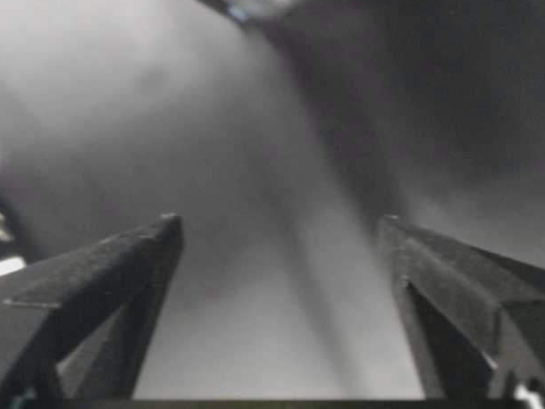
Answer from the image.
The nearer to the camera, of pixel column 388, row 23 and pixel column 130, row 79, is pixel column 388, row 23.
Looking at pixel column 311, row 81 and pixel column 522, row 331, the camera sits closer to pixel column 522, row 331.
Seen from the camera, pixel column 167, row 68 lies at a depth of 40 centimetres.
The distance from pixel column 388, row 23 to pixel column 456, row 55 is 4 centimetres.
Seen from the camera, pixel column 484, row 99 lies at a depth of 33 centimetres.
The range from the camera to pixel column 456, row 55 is 34 centimetres.
